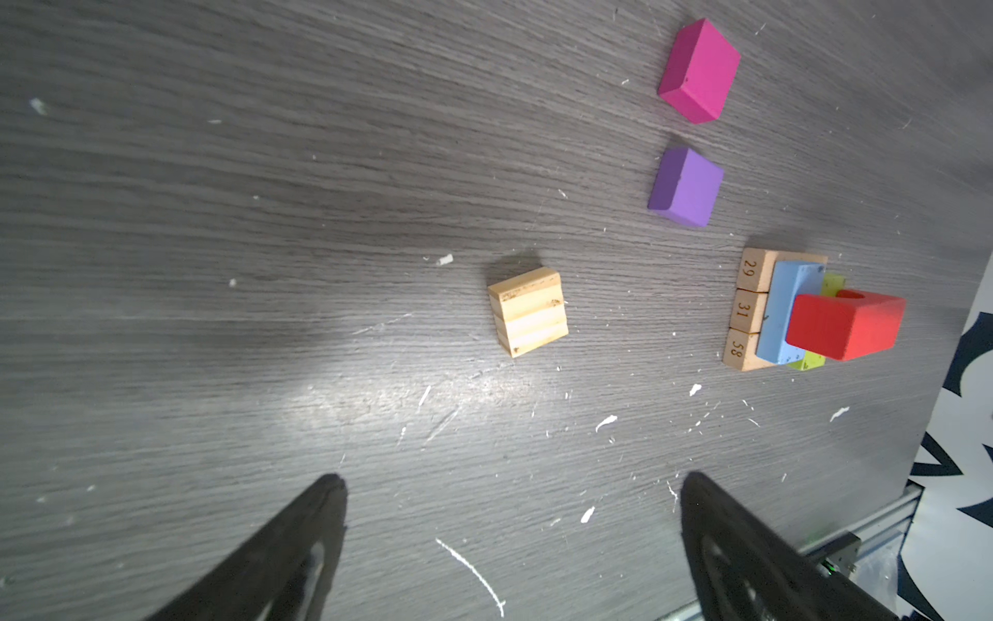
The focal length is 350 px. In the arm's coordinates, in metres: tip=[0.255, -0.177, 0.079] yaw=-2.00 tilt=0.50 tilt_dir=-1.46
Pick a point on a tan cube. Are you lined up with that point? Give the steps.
Tan cube: at (529, 312)
Going straight down, the gripper lands at: (438, 384)
Offset right in the picture: about 0.036 m
Offset up in the picture: about 0.031 m
Picture right, in the arm's axes = (cos(yaw), sin(yaw)) = (cos(-2.00), sin(-2.00)) = (-0.416, -0.909)
Picture up, in the arm's axes = (-sin(yaw), cos(yaw)) = (0.909, -0.416)
Move = offset right * picture right + offset up * picture up = 0.036 * (-0.416, -0.909) + 0.031 * (0.909, -0.416) = (0.013, -0.046) m
Goal = tip + move = (0.255, -0.177) + (0.013, -0.046) = (0.268, -0.223) m
Length of the move = sqrt(0.013^2 + (-0.046)^2) = 0.048 m
Lined up (within 0.02 m)? 0.048 >= 0.02, so no
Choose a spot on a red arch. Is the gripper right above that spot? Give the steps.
Red arch: at (843, 325)
Going straight down, the gripper lands at: (438, 384)
Offset right in the picture: about 0.210 m
Offset up in the picture: about 0.015 m
Picture right, in the arm's axes = (cos(yaw), sin(yaw)) = (cos(-2.00), sin(-2.00)) = (-0.416, -0.909)
Picture up, in the arm's axes = (-sin(yaw), cos(yaw)) = (0.909, -0.416)
Move = offset right * picture right + offset up * picture up = 0.210 * (-0.416, -0.909) + 0.015 * (0.909, -0.416) = (-0.074, -0.197) m
Goal = tip + move = (0.255, -0.177) + (-0.074, -0.197) = (0.181, -0.374) m
Length of the move = sqrt((-0.074)^2 + (-0.197)^2) = 0.210 m
Lined up (within 0.02 m)? 0.210 >= 0.02, so no
